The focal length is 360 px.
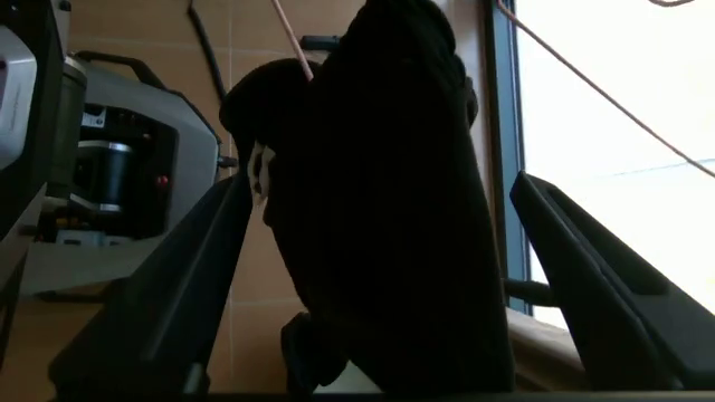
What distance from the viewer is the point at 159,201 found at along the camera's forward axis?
892mm

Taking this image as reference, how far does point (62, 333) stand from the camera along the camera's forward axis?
0.998 metres

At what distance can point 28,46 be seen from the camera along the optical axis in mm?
333

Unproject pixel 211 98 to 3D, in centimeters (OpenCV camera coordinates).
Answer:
(-47.1, -33.7, 118.4)

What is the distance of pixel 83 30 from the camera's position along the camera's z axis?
108.6cm

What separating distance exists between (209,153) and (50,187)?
0.584 m

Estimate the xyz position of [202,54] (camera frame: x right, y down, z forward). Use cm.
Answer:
(-50.0, -48.4, 118.0)

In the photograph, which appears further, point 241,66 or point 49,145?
point 241,66

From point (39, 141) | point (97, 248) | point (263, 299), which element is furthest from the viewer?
point (263, 299)

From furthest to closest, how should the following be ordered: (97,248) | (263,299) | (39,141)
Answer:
(263,299), (97,248), (39,141)

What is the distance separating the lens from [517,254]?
4.436 ft

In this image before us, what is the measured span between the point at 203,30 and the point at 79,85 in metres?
0.865

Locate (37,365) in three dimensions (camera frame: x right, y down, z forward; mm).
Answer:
(-871, 455, 976)

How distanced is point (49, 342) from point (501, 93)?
1.664 m

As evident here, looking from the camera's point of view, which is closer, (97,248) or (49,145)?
(49,145)

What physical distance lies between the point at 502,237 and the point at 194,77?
4.002 ft

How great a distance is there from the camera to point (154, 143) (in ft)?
3.026

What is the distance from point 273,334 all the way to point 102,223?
0.579 meters

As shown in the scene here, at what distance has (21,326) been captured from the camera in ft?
3.200

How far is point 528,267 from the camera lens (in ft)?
4.450

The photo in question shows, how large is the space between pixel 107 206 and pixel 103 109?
0.235 m

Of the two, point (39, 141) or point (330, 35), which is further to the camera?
point (330, 35)

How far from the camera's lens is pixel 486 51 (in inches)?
55.07
